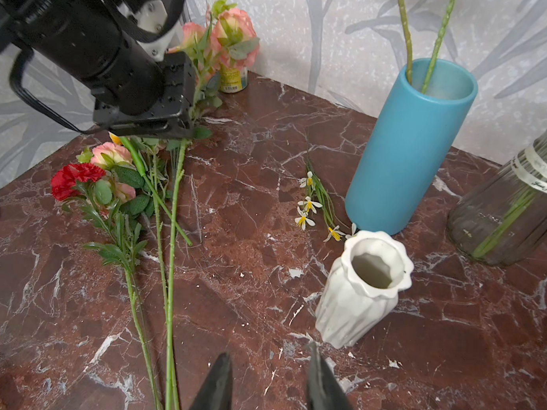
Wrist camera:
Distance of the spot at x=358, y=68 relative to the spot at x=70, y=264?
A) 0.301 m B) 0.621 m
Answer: B) 0.621 m
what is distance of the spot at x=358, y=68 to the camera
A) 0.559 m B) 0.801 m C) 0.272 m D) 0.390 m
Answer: A) 0.559 m
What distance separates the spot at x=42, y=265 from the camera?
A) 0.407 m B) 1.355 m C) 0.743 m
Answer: A) 0.407 m
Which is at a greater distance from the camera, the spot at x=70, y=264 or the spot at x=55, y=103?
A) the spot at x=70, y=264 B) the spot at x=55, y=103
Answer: B) the spot at x=55, y=103
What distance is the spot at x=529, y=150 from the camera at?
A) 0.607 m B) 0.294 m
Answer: B) 0.294 m
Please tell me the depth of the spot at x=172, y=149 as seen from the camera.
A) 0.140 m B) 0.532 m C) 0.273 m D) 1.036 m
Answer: B) 0.532 m
